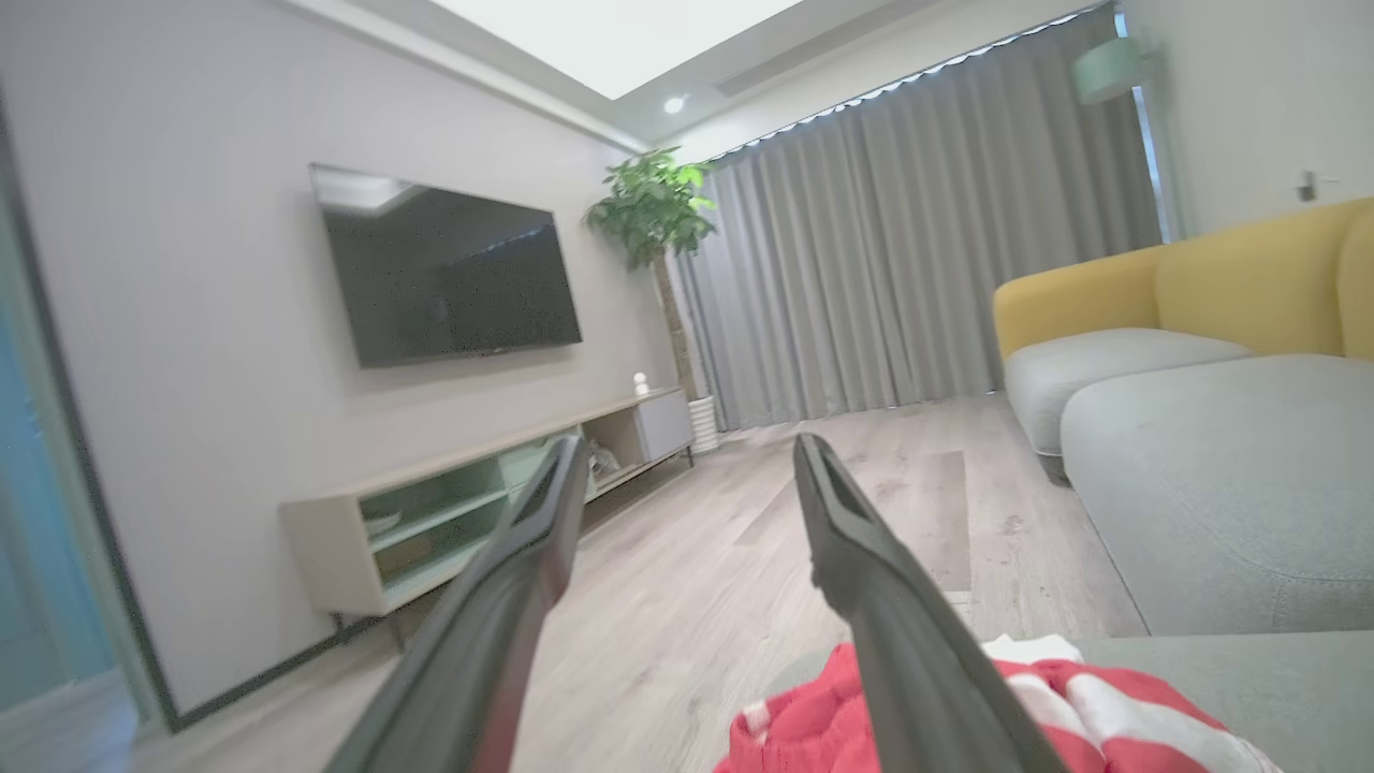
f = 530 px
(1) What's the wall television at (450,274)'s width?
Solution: 74 centimeters
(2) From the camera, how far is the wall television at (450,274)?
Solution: 219 centimeters
